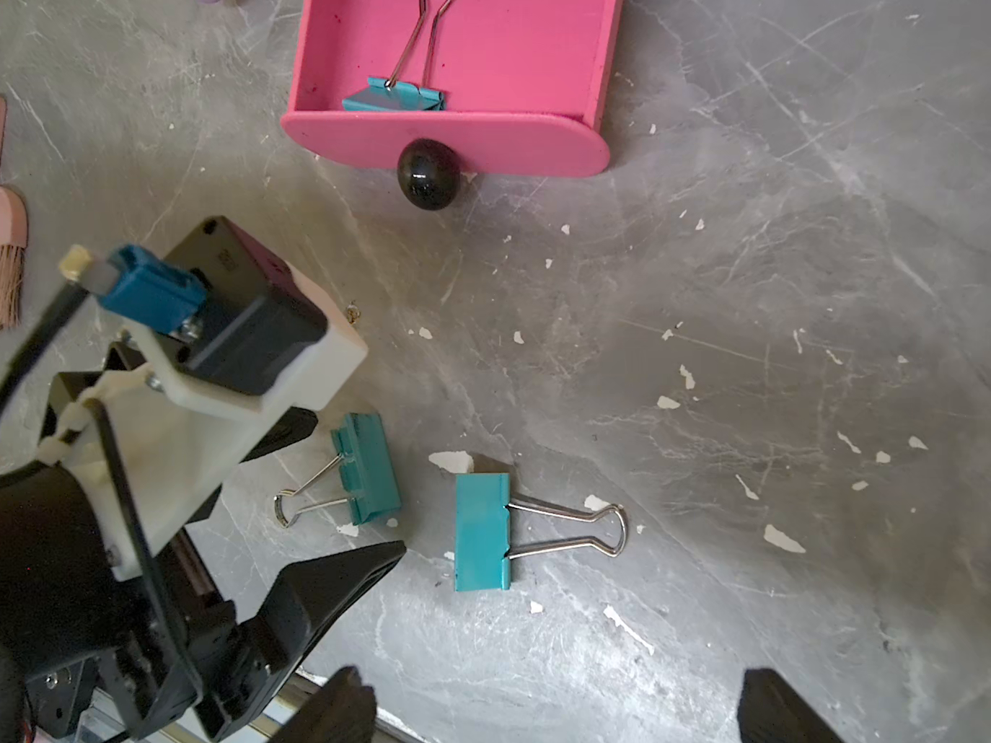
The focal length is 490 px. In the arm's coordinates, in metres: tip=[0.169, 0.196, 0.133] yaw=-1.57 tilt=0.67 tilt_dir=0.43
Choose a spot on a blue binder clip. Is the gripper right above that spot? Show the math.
Blue binder clip: at (486, 502)
Going straight down, the gripper lands at: (640, 577)
Gap right in the image ≈ -0.070 m
Gap up in the image ≈ 0.031 m
Image right, in the arm's axes = (cos(yaw), sin(yaw)) = (cos(-1.57), sin(-1.57)) = (0.001, -1.000)
Image up, in the arm's axes = (-sin(yaw), cos(yaw)) = (1.000, 0.001)
Move = gap right × image right + gap up × image up = -0.070 × (0.001, -1.000) + 0.031 × (1.000, 0.001) = (0.031, 0.070) m
Target = tip + move = (0.169, 0.196) + (0.031, 0.070) = (0.200, 0.266) m
Distance to move = √(0.031² + 0.070²) = 0.077 m
Lined up (within 0.02 m)? 0.077 ≥ 0.02, so no
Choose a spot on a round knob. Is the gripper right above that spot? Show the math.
Round knob: at (428, 166)
Going straight down, the gripper lands at: (640, 577)
Gap right in the image ≈ -0.092 m
Gap up in the image ≈ 0.180 m
Image right, in the arm's axes = (cos(yaw), sin(yaw)) = (cos(-1.57), sin(-1.57)) = (0.001, -1.000)
Image up, in the arm's axes = (-sin(yaw), cos(yaw)) = (1.000, 0.001)
Move = gap right × image right + gap up × image up = -0.092 × (0.001, -1.000) + 0.180 × (1.000, 0.001) = (0.180, 0.092) m
Target = tip + move = (0.169, 0.196) + (0.180, 0.092) = (0.349, 0.288) m
Distance to move = √(0.180² + 0.092²) = 0.202 m
Lined up (within 0.02 m)? 0.202 ≥ 0.02, so no
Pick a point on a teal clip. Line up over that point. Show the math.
Teal clip: at (361, 442)
Going straight down, the gripper lands at: (640, 577)
Gap right in the image ≈ -0.142 m
Gap up in the image ≈ 0.058 m
Image right, in the arm's axes = (cos(yaw), sin(yaw)) = (cos(-1.57), sin(-1.57)) = (0.001, -1.000)
Image up, in the arm's axes = (-sin(yaw), cos(yaw)) = (1.000, 0.001)
Move = gap right × image right + gap up × image up = -0.142 × (0.001, -1.000) + 0.058 × (1.000, 0.001) = (0.058, 0.142) m
Target = tip + move = (0.169, 0.196) + (0.058, 0.142) = (0.227, 0.338) m
Distance to move = √(0.058² + 0.142²) = 0.153 m
Lined up already (within 0.02 m)? 0.153 ≥ 0.02, so no
